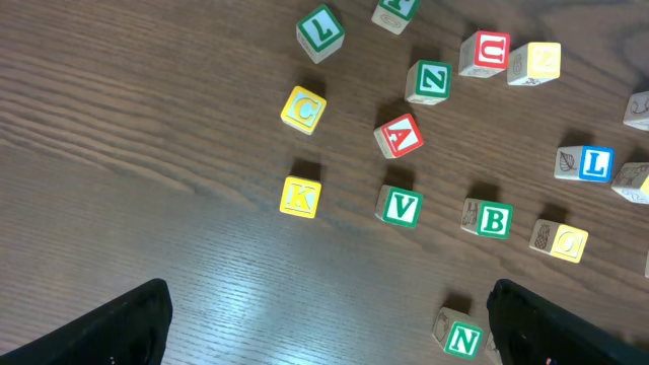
Leave the rightmost of the two items and take the other. Which one gets taken, the yellow block @ column 300, row 196 or the red-lettered cube @ column 398, row 136?
the yellow block

Suppose the robot spins its wrist half a turn around the camera's viewing axis. Would the yellow block @ column 300, row 196 then appear left or right of the red-lettered cube @ column 398, row 136?
right

Should an alarm that triggers when the small wooden cube @ column 534, row 60 is right of the gripper in the camera view stay silent?
no

To centre the small wooden cube @ column 534, row 60 in the photo, should the small wooden cube @ column 534, row 60 be slid right or left, as seen from the camera?
left

